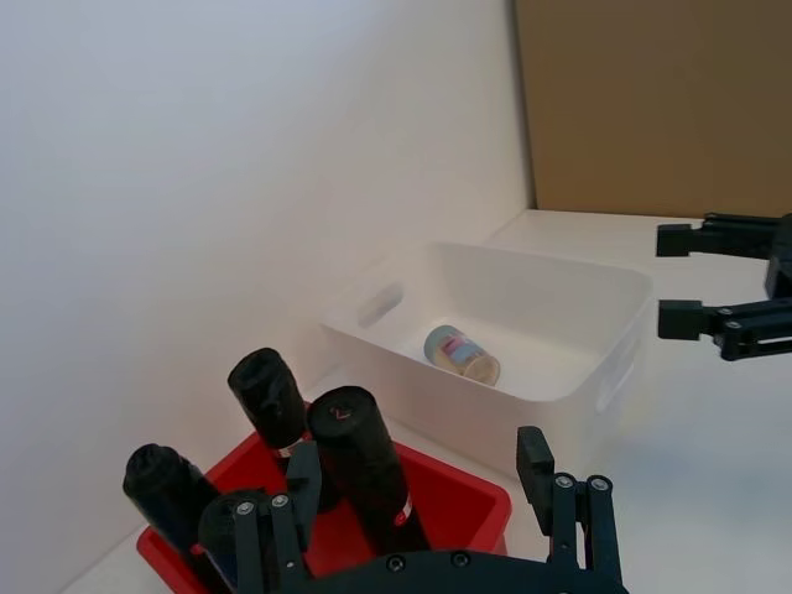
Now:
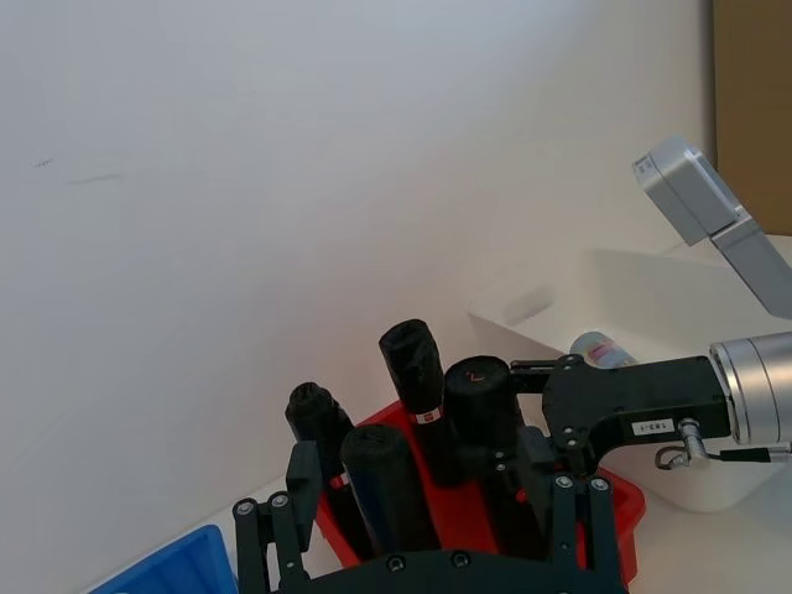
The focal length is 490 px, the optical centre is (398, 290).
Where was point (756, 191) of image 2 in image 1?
[565, 174]
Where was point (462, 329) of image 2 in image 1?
[315, 340]
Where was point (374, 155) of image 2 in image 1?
[197, 161]
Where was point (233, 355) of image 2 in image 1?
[43, 416]
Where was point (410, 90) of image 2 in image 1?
[231, 87]
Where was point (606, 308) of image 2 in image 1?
[453, 298]
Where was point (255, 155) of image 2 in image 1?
[39, 170]
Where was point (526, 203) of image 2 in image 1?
[367, 200]
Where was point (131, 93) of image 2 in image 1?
out of view
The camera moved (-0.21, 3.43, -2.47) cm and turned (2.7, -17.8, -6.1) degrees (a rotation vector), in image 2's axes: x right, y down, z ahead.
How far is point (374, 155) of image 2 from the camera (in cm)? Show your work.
Same point in image 1: (197, 161)
Lens distortion: small
Without the rotation = (197, 161) rotated by (-2.7, 17.8, 6.1) degrees = (373, 182)
Parallax in y = 182 − 155 = 27 px
Pixels from centre = 182 − 290 = -108 px
Depth = (focal length × move down − pixels from centre × move ahead) / parallax = (490 × 3.43 − (-108) × (-2.47)) / 27 = (1680.7 − 266.76) / 27 = 1413.94 / 27 = 52.4 cm
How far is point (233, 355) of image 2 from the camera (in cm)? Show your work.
Same point in image 1: (43, 416)
Lens distortion: small
Without the rotation = (43, 416) rotated by (-2.7, 17.8, 6.1) degrees = (225, 394)
Parallax in y = 394 − 355 = 39 px
Pixels from centre = 394 − 290 = 104 px
Depth = (focal length × move down − pixels from centre × move ahead) / parallax = (490 × 3.43 − 104 × (-2.47)) / 39 = (1680.7 − (-256.88)) / 39 = 1937.58 / 39 = 49.7 cm
